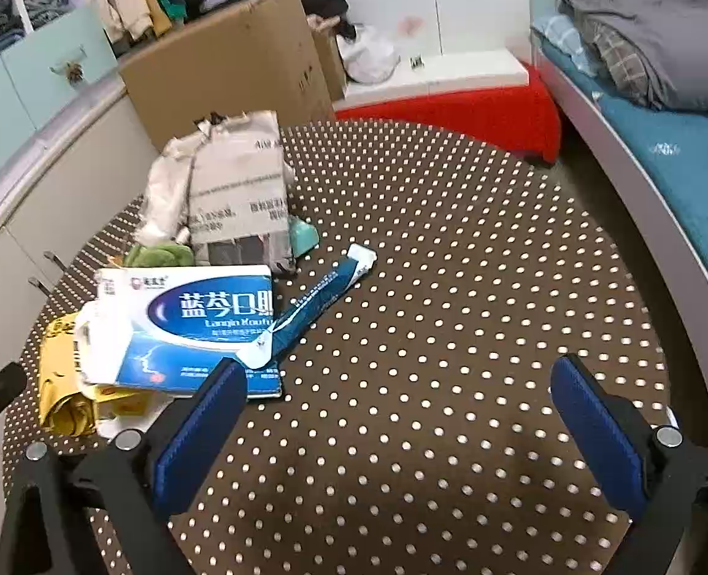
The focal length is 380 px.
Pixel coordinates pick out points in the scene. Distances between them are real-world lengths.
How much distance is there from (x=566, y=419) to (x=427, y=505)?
0.285ft

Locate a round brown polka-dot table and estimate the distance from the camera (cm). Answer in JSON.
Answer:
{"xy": [458, 304], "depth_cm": 21.3}

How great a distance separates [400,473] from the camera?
16.4 cm

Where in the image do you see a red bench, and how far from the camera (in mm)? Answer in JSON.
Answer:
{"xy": [458, 114], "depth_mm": 1145}

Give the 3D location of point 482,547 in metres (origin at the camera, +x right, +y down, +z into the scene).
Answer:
(0.051, 0.116, 0.131)

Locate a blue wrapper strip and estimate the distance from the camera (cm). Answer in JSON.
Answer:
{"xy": [323, 297], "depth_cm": 22.9}

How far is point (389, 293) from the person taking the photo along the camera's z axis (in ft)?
0.76

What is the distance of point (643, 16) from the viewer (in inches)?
24.04

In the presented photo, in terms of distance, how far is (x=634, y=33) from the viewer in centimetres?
62.3

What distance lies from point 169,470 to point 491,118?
1.33m

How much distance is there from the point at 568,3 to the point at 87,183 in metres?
1.62

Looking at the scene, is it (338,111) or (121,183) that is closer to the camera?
(121,183)

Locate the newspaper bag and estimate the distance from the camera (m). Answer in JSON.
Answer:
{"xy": [237, 194], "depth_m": 0.243}

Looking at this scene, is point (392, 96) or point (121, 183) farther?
point (392, 96)

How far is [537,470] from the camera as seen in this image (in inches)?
5.68

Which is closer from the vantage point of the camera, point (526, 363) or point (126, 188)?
point (526, 363)

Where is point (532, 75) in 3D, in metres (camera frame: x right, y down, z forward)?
(0.643, -0.779, 1.119)

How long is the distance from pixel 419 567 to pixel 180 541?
0.427 ft

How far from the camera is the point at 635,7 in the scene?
2.137 feet

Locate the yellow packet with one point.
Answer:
(66, 383)

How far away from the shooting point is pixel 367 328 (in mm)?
219

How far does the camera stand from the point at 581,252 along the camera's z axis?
0.686 feet

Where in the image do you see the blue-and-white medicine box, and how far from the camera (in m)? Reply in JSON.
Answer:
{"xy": [194, 328], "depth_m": 0.216}
